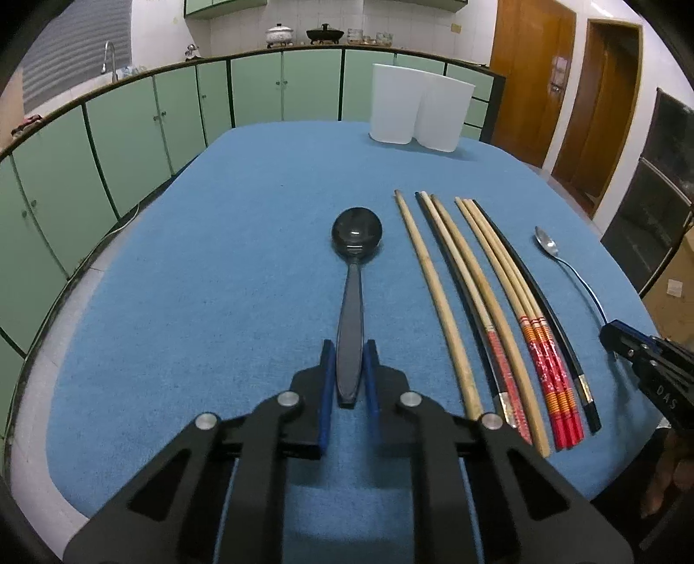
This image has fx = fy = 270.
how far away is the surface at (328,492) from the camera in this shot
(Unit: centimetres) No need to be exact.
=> 9
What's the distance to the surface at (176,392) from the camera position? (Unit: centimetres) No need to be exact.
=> 11
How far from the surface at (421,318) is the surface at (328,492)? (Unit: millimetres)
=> 109
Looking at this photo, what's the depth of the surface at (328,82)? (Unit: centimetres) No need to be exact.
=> 158
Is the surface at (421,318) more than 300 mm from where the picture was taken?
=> nope
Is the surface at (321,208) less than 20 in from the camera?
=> yep
